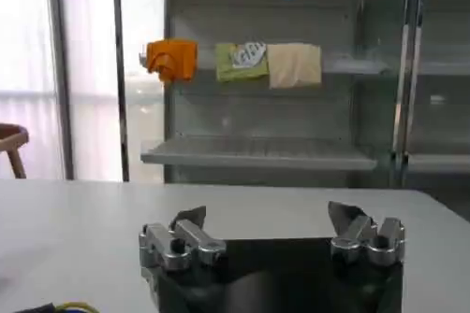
(1) the cloth near column 294, row 58 how wide
Solution: 18.7 centimeters
